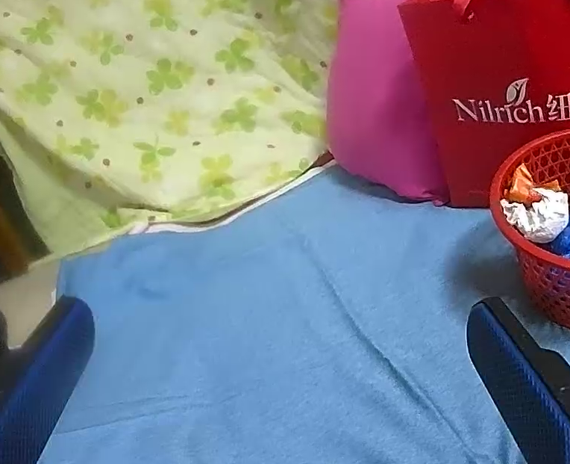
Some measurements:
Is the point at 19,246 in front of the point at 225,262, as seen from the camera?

no

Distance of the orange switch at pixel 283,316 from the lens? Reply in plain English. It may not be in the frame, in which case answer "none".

none

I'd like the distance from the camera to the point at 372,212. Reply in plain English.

Close to 78.6 cm.

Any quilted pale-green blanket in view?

yes

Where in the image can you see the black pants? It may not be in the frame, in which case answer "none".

none

